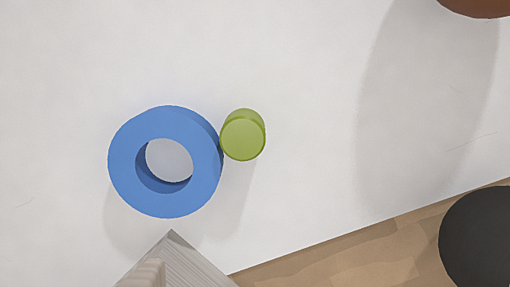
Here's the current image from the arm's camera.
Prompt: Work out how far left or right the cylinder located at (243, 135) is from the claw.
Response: 3.1 centimeters left

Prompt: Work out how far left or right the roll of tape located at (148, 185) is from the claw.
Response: 8.6 centimeters left

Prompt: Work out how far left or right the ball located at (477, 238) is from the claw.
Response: 8.3 centimeters right

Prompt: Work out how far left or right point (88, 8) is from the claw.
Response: 11.7 centimeters left

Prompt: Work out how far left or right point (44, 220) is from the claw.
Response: 15.9 centimeters left

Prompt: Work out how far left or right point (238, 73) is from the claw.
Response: 3.6 centimeters left

